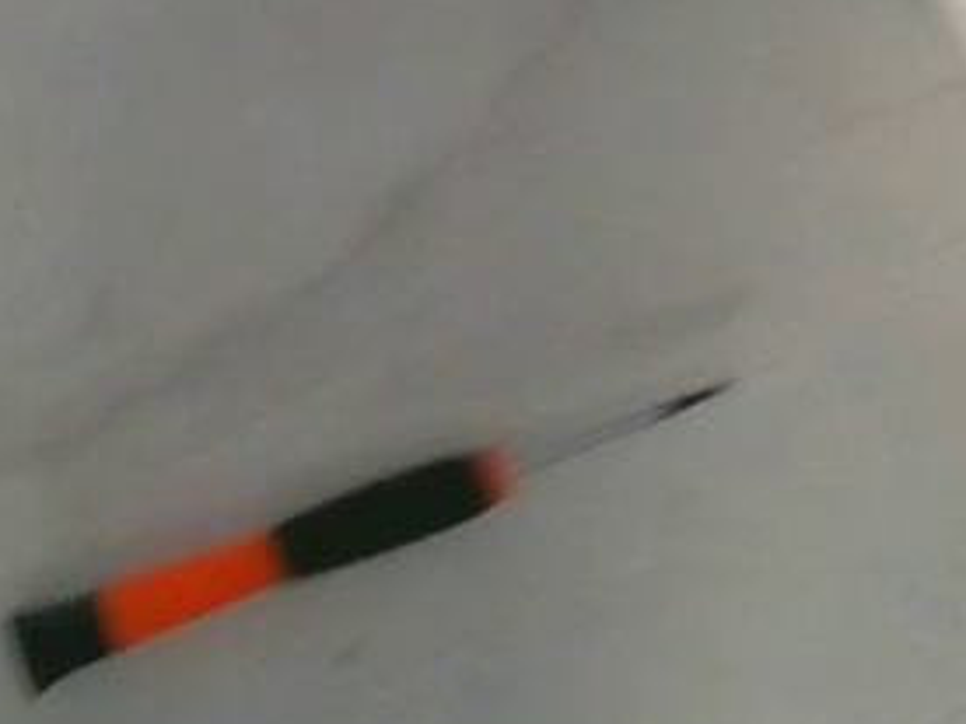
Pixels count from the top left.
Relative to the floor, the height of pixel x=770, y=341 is 0.0 in.
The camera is 10.6 in above the floor.
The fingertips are 6.9 in off the floor.
